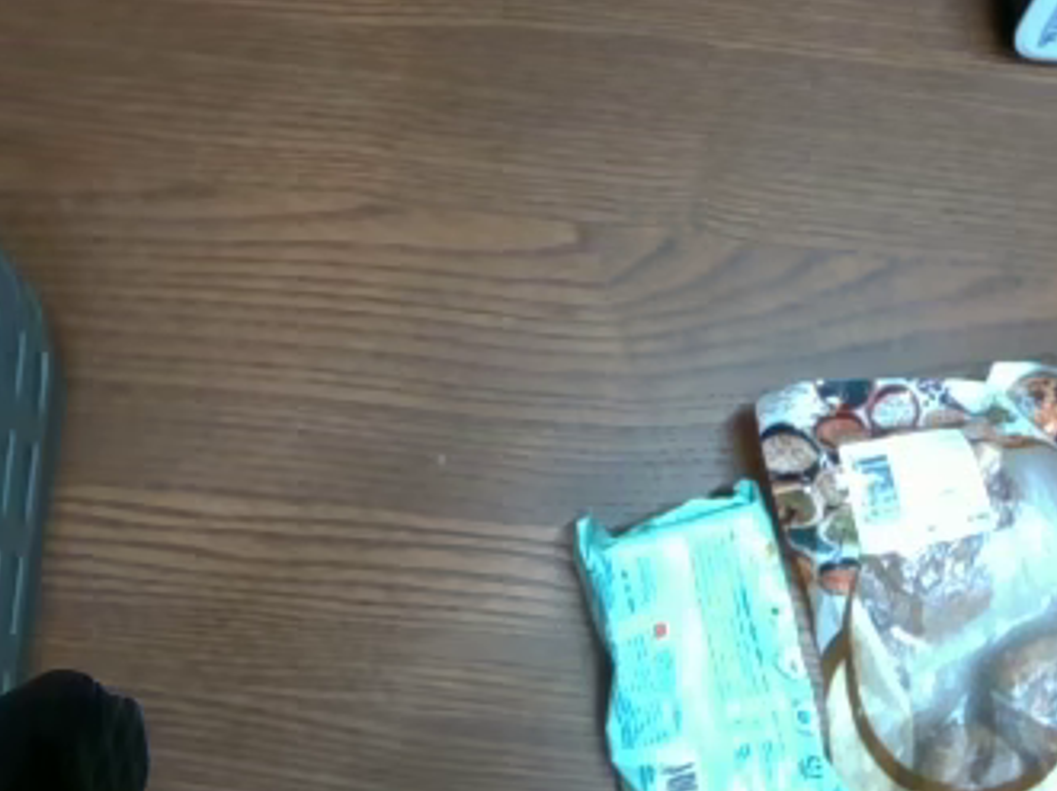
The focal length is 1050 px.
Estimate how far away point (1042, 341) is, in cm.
42.9
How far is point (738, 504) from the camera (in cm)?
37.1
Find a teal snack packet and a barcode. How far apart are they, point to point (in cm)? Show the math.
Teal snack packet: at (715, 744), depth ~ 36.0 cm
Barcode: at (879, 504), depth ~ 37.2 cm
Offset across the image ~ 10.1 cm
Depth offset = 37.2 - 36.0 = 1.2 cm
Distance = sqrt(offset across the image**2 + depth offset**2) = sqrt(10.1**2 + 1.2**2) = 10.2 cm
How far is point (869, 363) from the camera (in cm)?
42.1
